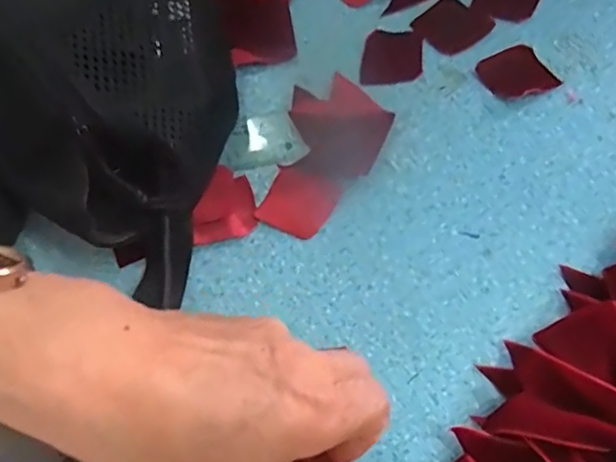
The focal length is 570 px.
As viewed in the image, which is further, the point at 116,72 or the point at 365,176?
the point at 365,176

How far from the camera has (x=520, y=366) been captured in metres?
0.253

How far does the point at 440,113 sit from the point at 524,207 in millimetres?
68

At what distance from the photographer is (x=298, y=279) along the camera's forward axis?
11.13 inches

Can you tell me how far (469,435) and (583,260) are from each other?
0.106 meters

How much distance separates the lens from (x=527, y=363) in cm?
25.2

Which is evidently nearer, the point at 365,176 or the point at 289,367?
the point at 289,367

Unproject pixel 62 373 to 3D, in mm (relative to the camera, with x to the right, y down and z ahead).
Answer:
(-73, 42, 169)

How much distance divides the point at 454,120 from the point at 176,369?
0.205 meters

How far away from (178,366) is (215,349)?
1.6 centimetres

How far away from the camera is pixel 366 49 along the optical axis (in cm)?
32.3

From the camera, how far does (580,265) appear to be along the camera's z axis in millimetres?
279

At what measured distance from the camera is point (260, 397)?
188mm

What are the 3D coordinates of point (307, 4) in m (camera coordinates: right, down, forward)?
(0.000, -0.135, 0.337)

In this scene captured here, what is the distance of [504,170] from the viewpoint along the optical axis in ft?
0.976

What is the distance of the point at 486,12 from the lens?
1.078 ft

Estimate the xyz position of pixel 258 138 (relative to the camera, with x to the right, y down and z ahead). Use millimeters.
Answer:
(-27, -50, 308)

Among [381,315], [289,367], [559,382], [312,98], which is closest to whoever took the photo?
[289,367]

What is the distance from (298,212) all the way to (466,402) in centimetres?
12.2

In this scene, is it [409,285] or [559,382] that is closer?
[559,382]

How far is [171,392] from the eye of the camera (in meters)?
0.177

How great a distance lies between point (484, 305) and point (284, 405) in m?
0.128

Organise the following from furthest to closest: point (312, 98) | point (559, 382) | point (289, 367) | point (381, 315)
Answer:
1. point (312, 98)
2. point (381, 315)
3. point (559, 382)
4. point (289, 367)
